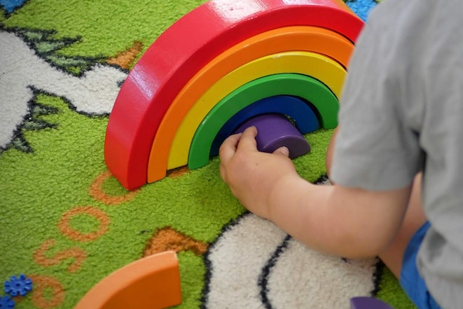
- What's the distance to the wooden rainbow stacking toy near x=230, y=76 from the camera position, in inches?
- 38.1 in
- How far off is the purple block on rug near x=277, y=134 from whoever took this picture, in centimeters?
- 100.5 cm
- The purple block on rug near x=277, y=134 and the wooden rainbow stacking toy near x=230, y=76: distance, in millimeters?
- 80 mm
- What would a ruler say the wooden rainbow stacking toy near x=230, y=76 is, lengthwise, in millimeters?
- 271 mm
